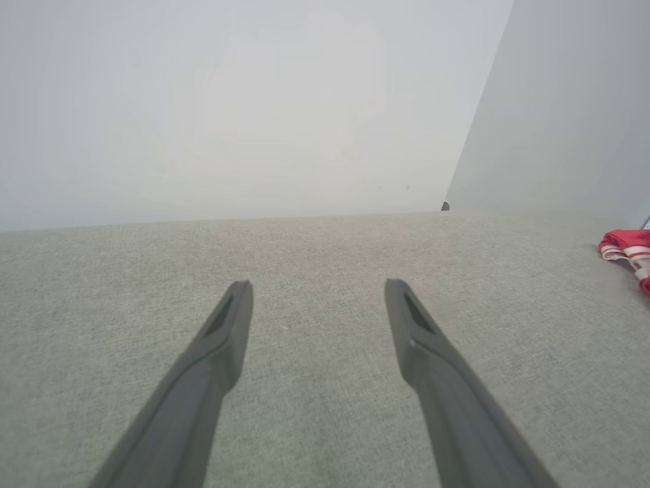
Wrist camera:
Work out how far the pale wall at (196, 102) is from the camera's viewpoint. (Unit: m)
about 0.454 metres
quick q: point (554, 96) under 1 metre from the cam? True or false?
true
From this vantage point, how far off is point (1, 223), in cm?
about 45.1 centimetres
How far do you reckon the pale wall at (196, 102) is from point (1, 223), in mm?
about 326 millimetres
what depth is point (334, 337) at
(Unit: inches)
about 8.0 inches
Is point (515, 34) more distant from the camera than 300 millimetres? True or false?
true
